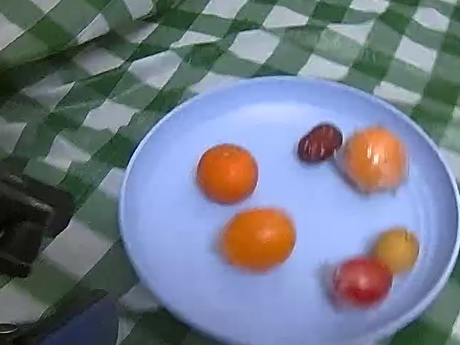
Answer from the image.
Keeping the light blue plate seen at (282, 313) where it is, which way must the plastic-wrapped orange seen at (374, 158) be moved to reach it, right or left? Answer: left
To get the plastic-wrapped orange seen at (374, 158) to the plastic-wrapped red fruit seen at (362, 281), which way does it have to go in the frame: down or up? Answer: down
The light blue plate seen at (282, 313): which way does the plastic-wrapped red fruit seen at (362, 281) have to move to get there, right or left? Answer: left
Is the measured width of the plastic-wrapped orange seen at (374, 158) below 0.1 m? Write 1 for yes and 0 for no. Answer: 1
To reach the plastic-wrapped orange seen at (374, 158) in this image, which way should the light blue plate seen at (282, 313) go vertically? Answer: up
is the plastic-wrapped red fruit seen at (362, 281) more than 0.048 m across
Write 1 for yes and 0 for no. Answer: 0
